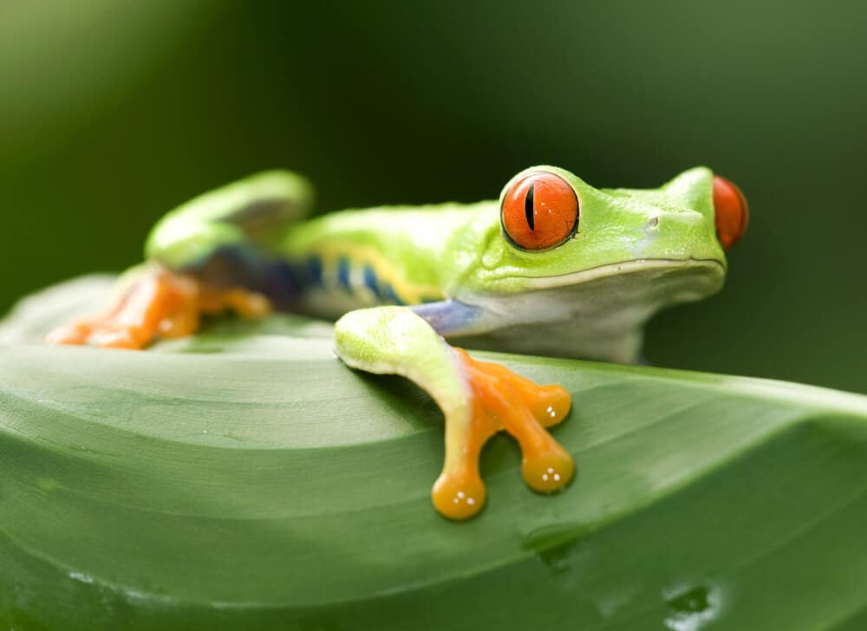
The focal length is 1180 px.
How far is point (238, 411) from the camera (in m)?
0.078
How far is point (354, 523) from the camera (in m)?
0.071
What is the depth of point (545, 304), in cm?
9.1
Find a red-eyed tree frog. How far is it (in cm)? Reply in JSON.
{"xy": [443, 291], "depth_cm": 9.7}
